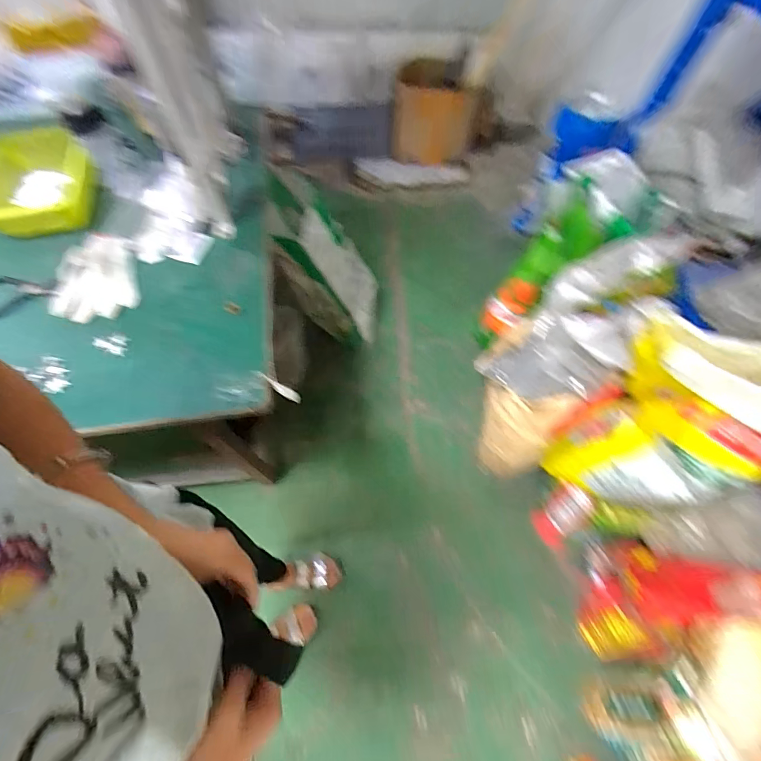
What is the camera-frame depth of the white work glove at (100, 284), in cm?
69.7
